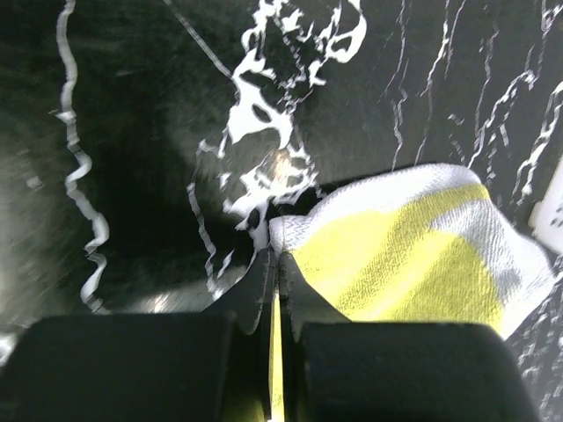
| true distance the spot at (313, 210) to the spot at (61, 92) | 10.2 centimetres |
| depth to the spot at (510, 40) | 18.7 centimetres |
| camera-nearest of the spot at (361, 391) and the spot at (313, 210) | the spot at (361, 391) |
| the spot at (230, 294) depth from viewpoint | 9.2 centimetres |
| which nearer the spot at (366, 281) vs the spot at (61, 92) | the spot at (61, 92) |
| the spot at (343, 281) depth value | 16.3 centimetres |
